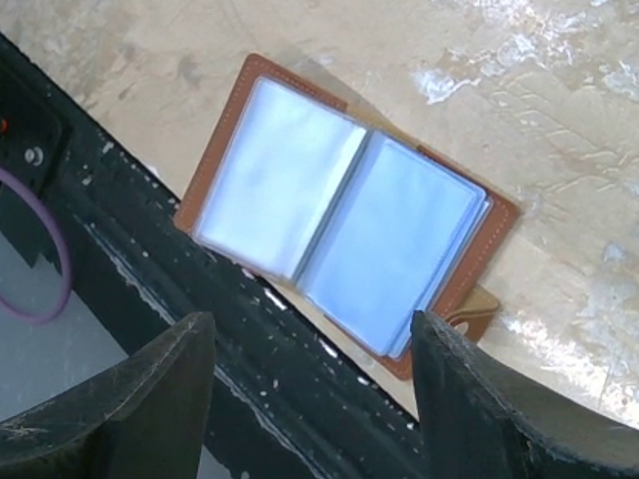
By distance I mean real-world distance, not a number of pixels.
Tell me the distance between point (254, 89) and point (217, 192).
5.6 cm
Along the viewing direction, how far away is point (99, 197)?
41.7 cm
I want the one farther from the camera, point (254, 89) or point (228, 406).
Point (228, 406)
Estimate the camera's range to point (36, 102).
43.7 cm
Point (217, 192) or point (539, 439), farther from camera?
Point (217, 192)
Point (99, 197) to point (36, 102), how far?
9.1 cm
